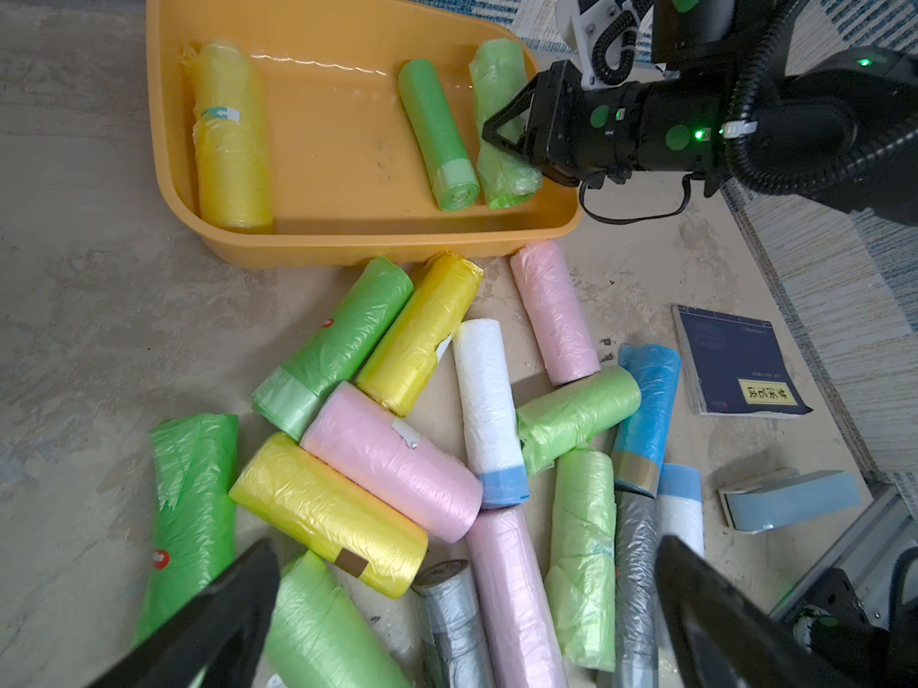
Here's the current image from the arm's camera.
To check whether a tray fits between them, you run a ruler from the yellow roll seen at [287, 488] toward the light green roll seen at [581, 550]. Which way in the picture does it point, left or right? right
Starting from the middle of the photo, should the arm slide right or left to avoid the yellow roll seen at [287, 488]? right
